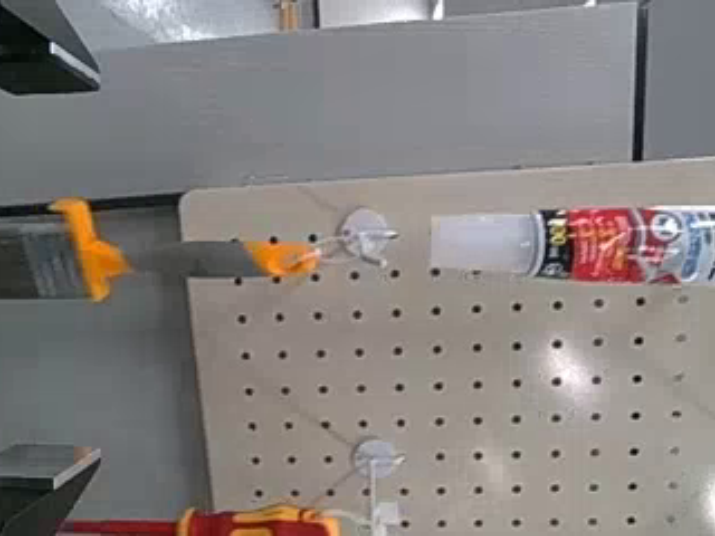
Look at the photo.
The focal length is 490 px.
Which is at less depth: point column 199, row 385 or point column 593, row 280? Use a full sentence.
Of point column 199, row 385 and point column 593, row 280, the lower depth value goes to point column 593, row 280.
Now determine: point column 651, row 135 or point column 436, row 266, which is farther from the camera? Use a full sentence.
Measured from the camera, the farther of point column 651, row 135 and point column 436, row 266 is point column 651, row 135.
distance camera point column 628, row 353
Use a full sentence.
The distance between the lens and point column 628, row 353 is 35.8 centimetres.
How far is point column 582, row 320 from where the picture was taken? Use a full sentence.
Point column 582, row 320 sits 35.5 centimetres from the camera.
